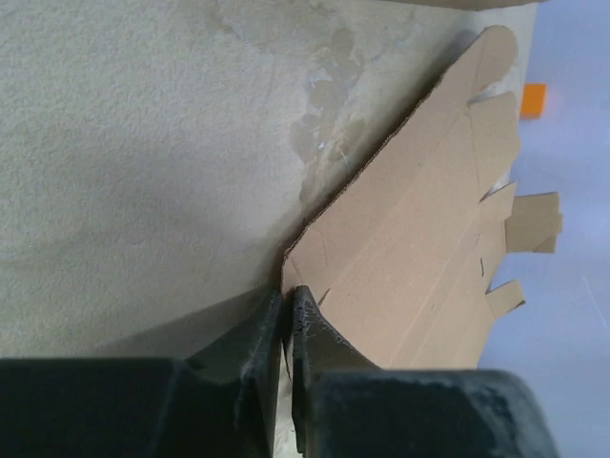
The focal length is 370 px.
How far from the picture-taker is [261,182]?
0.449 ft

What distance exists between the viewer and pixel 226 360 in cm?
7.6

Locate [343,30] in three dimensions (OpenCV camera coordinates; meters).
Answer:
(0.014, -0.083, 0.151)

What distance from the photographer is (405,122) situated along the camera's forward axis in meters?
0.19

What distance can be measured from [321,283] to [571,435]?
47.8 cm

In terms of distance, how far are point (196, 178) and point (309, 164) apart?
0.171 ft

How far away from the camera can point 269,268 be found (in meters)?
0.15

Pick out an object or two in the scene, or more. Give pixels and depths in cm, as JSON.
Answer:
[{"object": "flat brown cardboard die-cut blank", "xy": [419, 239], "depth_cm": 24.6}]

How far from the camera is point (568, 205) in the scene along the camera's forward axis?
392mm

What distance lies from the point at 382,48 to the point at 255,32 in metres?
0.08

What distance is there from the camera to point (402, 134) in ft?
0.64

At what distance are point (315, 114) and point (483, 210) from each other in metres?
0.24

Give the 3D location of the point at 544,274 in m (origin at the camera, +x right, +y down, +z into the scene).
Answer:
(0.271, 0.049, 0.424)

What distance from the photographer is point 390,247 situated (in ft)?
0.71

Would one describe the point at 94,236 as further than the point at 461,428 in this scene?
Yes

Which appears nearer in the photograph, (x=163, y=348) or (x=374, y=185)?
(x=163, y=348)

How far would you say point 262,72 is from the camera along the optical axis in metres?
0.13

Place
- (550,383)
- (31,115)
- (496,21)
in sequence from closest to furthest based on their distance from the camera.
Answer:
(31,115) < (496,21) < (550,383)
